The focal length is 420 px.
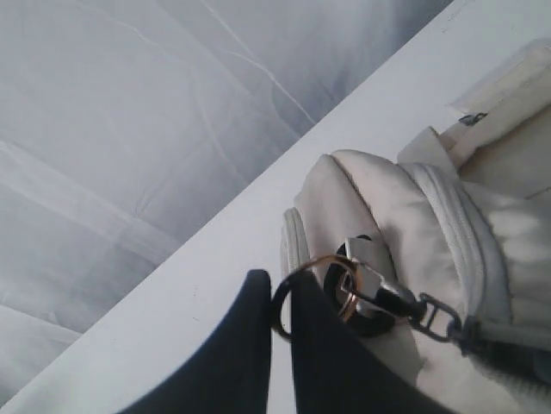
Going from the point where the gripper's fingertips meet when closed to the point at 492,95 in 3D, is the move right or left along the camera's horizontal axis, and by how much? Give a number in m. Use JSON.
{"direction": "right", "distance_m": 0.222}

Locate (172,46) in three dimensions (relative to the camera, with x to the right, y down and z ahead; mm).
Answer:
(-135, -188, 566)

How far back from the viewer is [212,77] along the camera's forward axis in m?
0.607

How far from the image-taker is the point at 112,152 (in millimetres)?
615

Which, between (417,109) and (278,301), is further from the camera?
(417,109)

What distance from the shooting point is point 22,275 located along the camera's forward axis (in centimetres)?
67.7

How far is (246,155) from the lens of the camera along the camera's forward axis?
2.279ft

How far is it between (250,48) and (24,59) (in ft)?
0.934

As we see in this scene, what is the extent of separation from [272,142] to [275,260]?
0.809 feet

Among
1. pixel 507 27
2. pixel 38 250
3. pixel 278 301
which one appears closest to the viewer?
pixel 278 301

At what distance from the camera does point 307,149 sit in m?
0.618

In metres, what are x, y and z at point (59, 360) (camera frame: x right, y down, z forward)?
(-0.351, 0.281, 0.701)

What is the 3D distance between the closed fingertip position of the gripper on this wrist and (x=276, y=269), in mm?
385

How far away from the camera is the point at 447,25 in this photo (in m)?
0.593

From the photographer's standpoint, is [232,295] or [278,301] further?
[232,295]

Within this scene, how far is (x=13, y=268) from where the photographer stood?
665 mm

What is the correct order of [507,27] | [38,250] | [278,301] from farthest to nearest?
[38,250] → [507,27] → [278,301]

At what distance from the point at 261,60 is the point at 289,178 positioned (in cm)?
17.8

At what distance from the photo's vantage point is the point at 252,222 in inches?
23.31

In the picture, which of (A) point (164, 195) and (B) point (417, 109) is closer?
(B) point (417, 109)

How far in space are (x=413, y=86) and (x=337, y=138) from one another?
0.118 m

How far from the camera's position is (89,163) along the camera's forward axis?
61.4 cm

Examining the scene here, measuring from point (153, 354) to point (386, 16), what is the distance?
58.0cm

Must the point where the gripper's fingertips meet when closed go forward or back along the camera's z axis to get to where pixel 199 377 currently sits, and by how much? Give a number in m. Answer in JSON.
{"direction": "back", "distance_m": 0.050}

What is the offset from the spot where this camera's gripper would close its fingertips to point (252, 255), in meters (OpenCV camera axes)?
(-0.030, 0.055, 0.425)

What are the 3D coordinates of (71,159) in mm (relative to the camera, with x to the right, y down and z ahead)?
(-286, -40, 601)

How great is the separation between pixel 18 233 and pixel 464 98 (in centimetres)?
63.5
